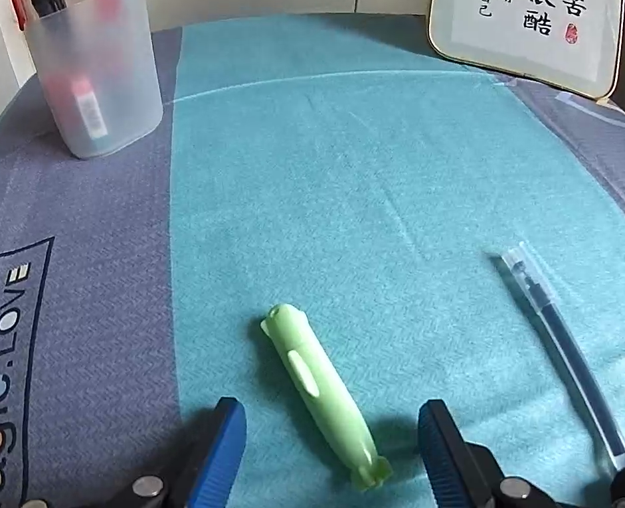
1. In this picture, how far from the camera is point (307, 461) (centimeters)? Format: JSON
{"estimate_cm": 11}
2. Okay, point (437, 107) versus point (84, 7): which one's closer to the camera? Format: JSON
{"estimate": "point (84, 7)"}
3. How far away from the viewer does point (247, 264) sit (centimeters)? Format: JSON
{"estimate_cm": 16}
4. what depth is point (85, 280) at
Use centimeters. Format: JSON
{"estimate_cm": 16}
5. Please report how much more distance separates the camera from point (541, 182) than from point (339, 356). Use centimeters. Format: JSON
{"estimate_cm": 7}
